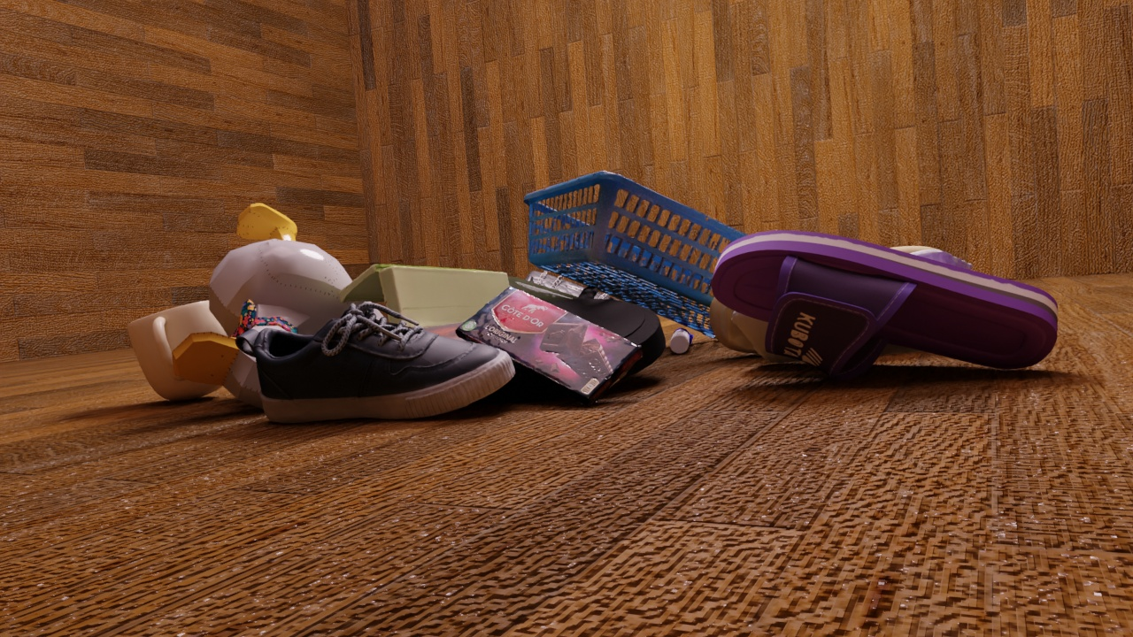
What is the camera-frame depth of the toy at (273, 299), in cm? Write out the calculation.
Edge pixels: (278, 211), (194, 383)
True size parallel to the image plane ≈ 20.6 cm
Size in the image = √((278 − 194)² + (383 − 211)²) = 191 px
Focal length ≈ 810 px
Distance = focal length × true size ÷ size in the image = 810 × 20.6 ÷ 191 = 87.4 cm
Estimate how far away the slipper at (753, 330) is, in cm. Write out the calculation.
Edge pixels: (710, 323), (949, 254)
True size parallel to the image plane ≈ 26.5 cm
Size in the image = √((949 − 710)² + (323 − 254)²) = 249 px
Distance = focal length × true size ÷ size in the image = 810 × 26.5 ÷ 249 = 86.2 cm
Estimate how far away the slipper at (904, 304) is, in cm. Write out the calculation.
Edge pixels: (712, 275), (1050, 352)
True size parallel to the image plane ≈ 27.9 cm
Size in the image = √((1050 − 712)² + (352 − 275)²) = 347 px
Distance = focal length × true size ÷ size in the image = 810 × 27.9 ÷ 347 = 65.1 cm
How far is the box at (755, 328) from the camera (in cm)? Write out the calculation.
Edge pixels: (717, 337), (971, 265)
True size parallel to the image plane ≈ 24.6 cm
Size in the image = √((971 − 717)² + (337 − 265)²) = 264 px
Distance = focal length × true size ÷ size in the image = 810 × 24.6 ÷ 264 = 75.5 cm
